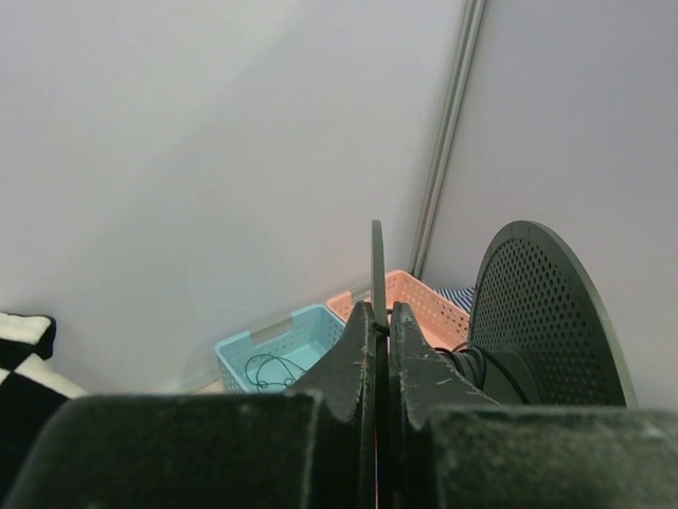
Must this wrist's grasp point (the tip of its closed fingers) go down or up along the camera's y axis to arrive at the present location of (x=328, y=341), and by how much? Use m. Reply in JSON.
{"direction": "down", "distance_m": 0.141}

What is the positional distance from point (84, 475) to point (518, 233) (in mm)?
187

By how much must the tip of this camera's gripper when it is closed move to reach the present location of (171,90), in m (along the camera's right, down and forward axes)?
(-0.214, -0.215, 0.419)

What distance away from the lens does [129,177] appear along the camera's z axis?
584 millimetres

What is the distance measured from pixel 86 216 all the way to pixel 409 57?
571mm

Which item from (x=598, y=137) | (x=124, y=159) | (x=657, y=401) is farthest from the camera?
(x=657, y=401)

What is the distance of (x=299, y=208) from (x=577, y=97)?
51.6 centimetres

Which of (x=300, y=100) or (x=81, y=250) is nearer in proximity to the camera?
(x=81, y=250)

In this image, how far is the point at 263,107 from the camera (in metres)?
0.659

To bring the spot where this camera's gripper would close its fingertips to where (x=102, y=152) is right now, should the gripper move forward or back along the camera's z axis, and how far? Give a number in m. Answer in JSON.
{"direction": "forward", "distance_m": 0.402}

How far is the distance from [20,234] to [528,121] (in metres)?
0.793

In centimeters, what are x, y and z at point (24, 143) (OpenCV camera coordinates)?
(-31.9, -11.3, 49.8)

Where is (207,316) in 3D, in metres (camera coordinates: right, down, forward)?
(-0.212, 0.101, 0.768)

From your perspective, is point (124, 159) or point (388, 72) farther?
point (388, 72)

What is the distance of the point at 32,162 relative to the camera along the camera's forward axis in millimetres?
510

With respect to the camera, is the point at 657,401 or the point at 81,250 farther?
the point at 657,401

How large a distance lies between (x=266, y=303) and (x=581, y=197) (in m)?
0.604

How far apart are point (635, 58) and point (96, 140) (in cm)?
76.4

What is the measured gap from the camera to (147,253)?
2.118 feet

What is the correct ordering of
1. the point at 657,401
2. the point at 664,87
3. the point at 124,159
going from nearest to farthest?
the point at 124,159 < the point at 664,87 < the point at 657,401

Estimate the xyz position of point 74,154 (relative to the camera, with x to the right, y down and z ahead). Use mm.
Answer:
(-290, -110, 533)

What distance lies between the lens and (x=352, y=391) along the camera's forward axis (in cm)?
8.0

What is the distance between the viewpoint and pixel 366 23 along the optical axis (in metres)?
0.707

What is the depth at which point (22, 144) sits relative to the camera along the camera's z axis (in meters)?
0.497

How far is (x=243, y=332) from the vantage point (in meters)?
0.767

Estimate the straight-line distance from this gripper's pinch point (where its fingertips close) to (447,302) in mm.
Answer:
768

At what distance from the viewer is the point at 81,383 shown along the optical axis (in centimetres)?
66.8
